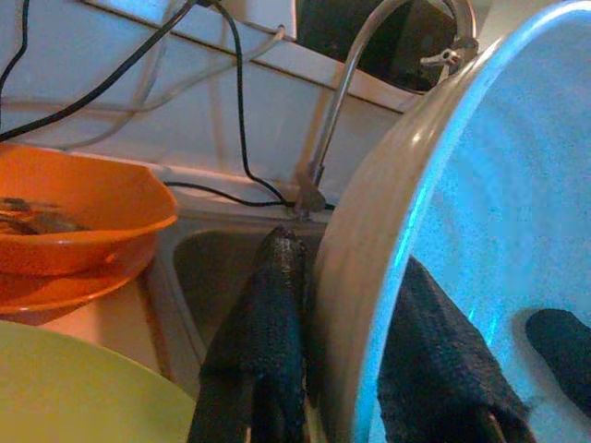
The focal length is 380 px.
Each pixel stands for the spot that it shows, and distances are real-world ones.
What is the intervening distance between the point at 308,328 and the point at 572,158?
12.4 cm

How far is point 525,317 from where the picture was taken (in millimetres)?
159

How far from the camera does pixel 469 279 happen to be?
0.153m

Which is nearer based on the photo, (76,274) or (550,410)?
(550,410)

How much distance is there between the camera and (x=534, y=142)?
13.3 cm

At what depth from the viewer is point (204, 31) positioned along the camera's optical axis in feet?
1.424

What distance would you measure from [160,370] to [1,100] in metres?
0.338

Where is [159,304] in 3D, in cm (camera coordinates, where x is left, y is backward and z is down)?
(10.8, -29.2, 6.1)

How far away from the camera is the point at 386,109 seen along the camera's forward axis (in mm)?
618

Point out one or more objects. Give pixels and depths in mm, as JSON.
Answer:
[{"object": "faucet", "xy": [339, 100], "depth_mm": 523}]

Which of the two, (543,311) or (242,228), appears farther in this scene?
(242,228)

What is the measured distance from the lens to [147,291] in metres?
0.305

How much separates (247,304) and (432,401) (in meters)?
0.034

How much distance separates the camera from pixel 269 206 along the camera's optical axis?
0.576 metres

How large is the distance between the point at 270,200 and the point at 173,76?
22.0cm

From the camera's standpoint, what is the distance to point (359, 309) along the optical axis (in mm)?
60

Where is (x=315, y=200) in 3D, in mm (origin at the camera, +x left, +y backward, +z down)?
(-24, -548, -35)

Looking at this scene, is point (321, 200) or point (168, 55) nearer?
point (168, 55)
